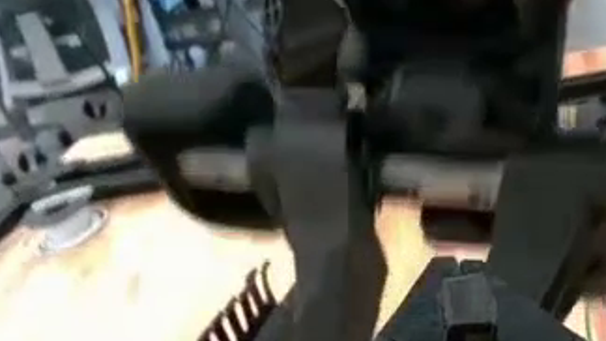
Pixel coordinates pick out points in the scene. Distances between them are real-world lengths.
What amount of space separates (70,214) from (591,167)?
0.625m

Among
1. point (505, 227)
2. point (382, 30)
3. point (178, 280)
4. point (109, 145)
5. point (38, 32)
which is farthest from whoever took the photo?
point (38, 32)

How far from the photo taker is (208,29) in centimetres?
297.9

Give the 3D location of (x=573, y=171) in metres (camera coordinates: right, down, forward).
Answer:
(0.066, 0.000, 0.138)

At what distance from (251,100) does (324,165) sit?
0.034 metres

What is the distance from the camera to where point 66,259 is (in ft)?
2.108

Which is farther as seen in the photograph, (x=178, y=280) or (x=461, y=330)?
(x=178, y=280)

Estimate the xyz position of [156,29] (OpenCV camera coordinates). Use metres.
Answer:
(-0.609, -0.606, 2.771)

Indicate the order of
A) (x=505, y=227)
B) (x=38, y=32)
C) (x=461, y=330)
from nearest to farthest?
(x=461, y=330) < (x=505, y=227) < (x=38, y=32)

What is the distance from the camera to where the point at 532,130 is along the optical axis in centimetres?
16.1

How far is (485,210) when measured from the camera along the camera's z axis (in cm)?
17.2

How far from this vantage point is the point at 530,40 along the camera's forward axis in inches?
6.23

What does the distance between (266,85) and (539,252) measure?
3.73 inches

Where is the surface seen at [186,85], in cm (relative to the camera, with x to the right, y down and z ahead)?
(-3.3, -2.5, 19.1)

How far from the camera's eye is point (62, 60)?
247.5 centimetres

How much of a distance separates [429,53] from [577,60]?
559 millimetres

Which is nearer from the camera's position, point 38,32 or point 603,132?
point 603,132

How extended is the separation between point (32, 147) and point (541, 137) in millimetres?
3102

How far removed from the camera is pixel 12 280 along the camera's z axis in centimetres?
63.7

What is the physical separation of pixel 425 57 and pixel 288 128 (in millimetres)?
44

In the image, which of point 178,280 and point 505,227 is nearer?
point 505,227

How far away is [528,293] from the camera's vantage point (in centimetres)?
13.2

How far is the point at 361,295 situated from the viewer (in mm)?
149
